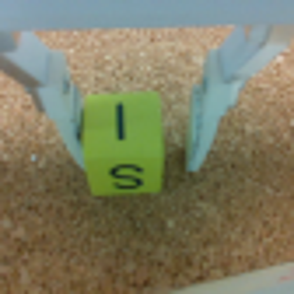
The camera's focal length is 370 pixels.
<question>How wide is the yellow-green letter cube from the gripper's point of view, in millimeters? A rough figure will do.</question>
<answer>34</answer>
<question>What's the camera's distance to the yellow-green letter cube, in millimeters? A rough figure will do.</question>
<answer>156</answer>
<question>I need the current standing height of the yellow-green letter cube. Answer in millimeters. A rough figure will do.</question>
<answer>36</answer>
